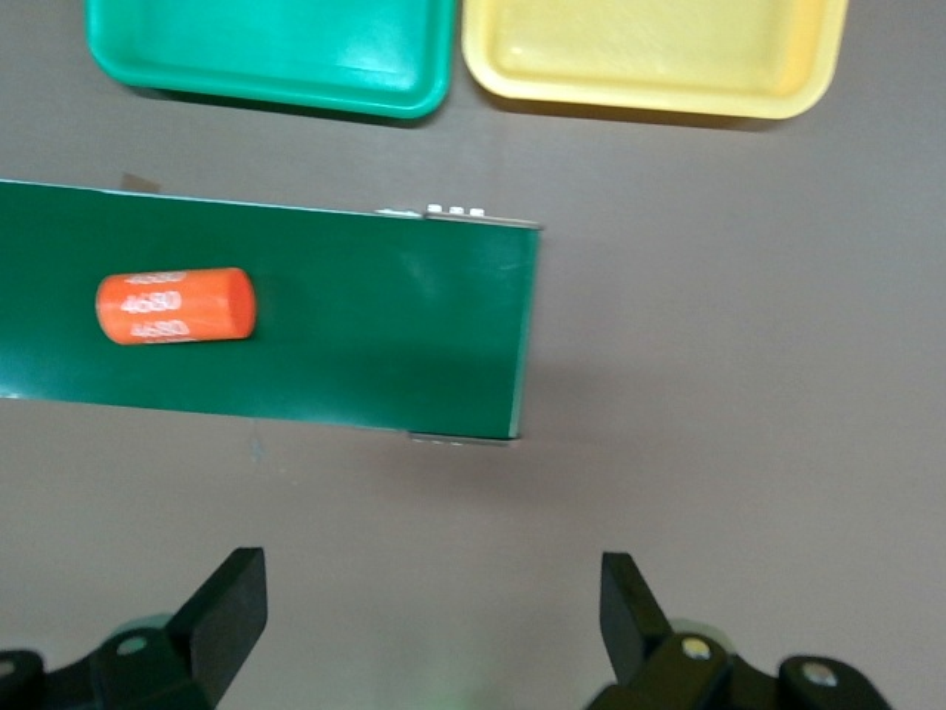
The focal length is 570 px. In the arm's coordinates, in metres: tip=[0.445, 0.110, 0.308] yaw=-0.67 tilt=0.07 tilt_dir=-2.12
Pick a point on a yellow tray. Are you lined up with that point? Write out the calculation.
Yellow tray: at (651, 53)
Spot straight below the gripper: (455, 379)
Error right in the picture ~ 0.150 m
Error up in the picture ~ 0.232 m
Picture right, in the arm's axes = (cos(yaw), sin(yaw)) = (cos(-0.67), sin(-0.67)) = (0.784, -0.621)
Picture up, in the arm's axes = (-sin(yaw), cos(yaw)) = (0.621, 0.784)
Move = error right * picture right + error up * picture up = 0.150 * (0.784, -0.621) + 0.232 * (0.621, 0.784) = (0.262, 0.089) m
New position = tip + move = (0.445, 0.110) + (0.262, 0.089) = (0.707, 0.199) m
Distance to move = sqrt(0.262**2 + 0.089**2) = 0.277 m
Lined up (within 0.02 m)? 0.277 >= 0.02, so no
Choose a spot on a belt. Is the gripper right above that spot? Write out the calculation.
Belt: at (368, 326)
Spot straight below the gripper: (455, 379)
Error right in the picture ~ -0.059 m
Error up in the picture ~ 0.040 m
Picture right, in the arm's axes = (cos(yaw), sin(yaw)) = (cos(-0.67), sin(-0.67)) = (0.784, -0.621)
Picture up, in the arm's axes = (-sin(yaw), cos(yaw)) = (0.621, 0.784)
Move = error right * picture right + error up * picture up = -0.059 * (0.784, -0.621) + 0.040 * (0.621, 0.784) = (-0.021, 0.068) m
New position = tip + move = (0.445, 0.110) + (-0.021, 0.068) = (0.424, 0.178) m
Distance to move = sqrt((-0.021)**2 + 0.068**2) = 0.071 m
Lined up (within 0.02 m)? 0.071 >= 0.02, so no
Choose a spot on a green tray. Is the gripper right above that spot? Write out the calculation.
Green tray: at (268, 53)
Spot straight below the gripper: (455, 379)
Error right in the picture ~ -0.134 m
Error up in the picture ~ 0.236 m
Picture right, in the arm's axes = (cos(yaw), sin(yaw)) = (cos(-0.67), sin(-0.67)) = (0.784, -0.621)
Picture up, in the arm's axes = (-sin(yaw), cos(yaw)) = (0.621, 0.784)
Move = error right * picture right + error up * picture up = -0.134 * (0.784, -0.621) + 0.236 * (0.621, 0.784) = (0.041, 0.268) m
New position = tip + move = (0.445, 0.110) + (0.041, 0.268) = (0.486, 0.378) m
Distance to move = sqrt(0.041**2 + 0.268**2) = 0.271 m
Lined up (within 0.02 m)? 0.271 >= 0.02, so no
